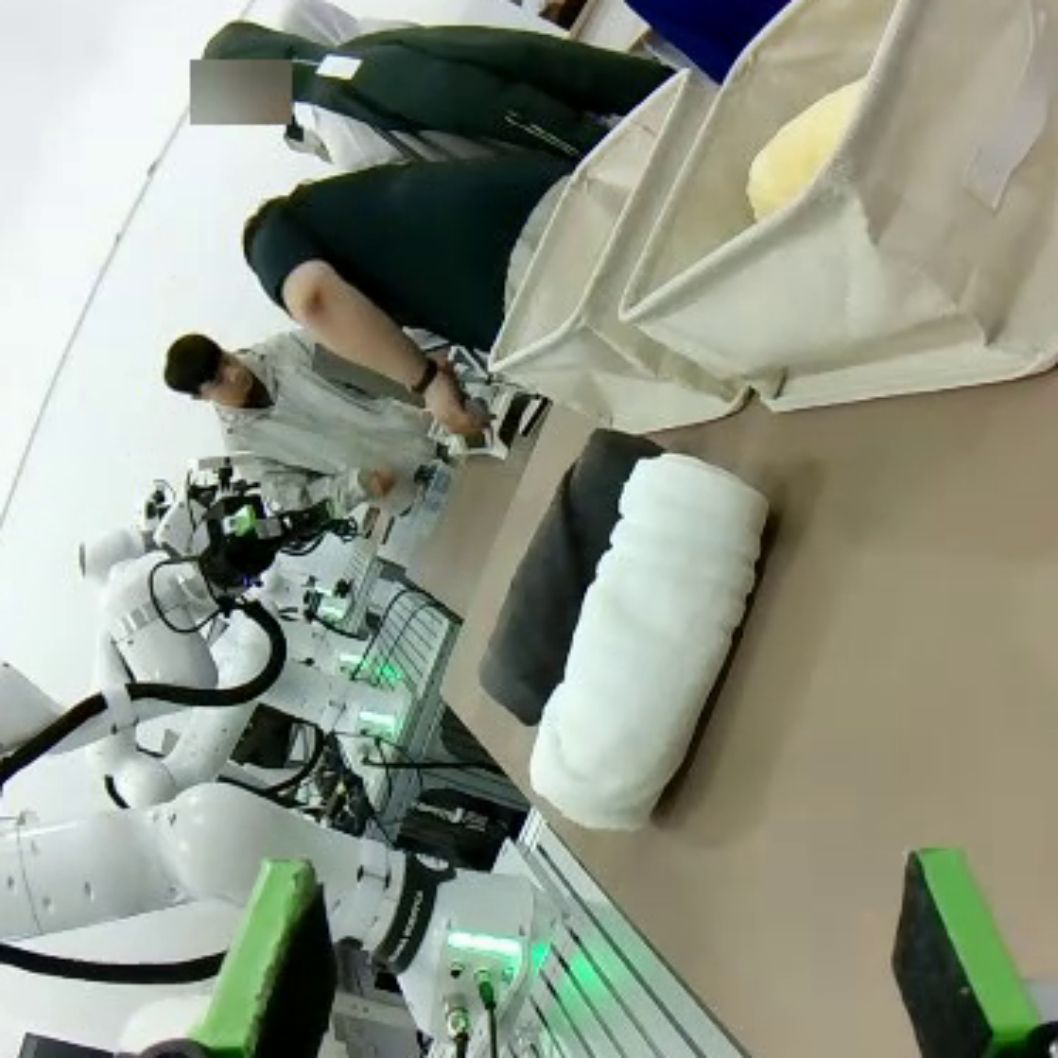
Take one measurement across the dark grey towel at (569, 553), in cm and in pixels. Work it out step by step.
True size ≈ 20.9 cm
Edges: (503, 705), (621, 435)
Apparent size = √((621 − 503)² + (705 − 435)²) = 295 px
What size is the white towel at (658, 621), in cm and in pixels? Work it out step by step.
True size ≈ 20.6 cm
Edges: (586, 823), (714, 468)
Apparent size = √((714 − 586)² + (823 − 468)²) = 377 px
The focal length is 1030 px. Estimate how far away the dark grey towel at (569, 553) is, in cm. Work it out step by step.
Depth = focal length × true size ÷ apparent size = 1030 × 20.9 ÷ 295 = 73.0 cm
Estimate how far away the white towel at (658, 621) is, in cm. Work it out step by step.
Depth = focal length × true size ÷ apparent size = 1030 × 20.6 ÷ 377 = 56.3 cm
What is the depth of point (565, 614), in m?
0.71
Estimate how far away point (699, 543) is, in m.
0.55
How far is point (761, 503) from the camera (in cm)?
57.0
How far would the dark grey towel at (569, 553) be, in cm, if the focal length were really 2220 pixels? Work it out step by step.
Depth = focal length × true size ÷ apparent size = 2220 × 20.9 ÷ 295 = 157.3 cm
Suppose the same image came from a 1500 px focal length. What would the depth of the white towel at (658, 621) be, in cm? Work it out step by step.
Depth = focal length × true size ÷ apparent size = 1500 × 20.6 ÷ 377 = 82.0 cm
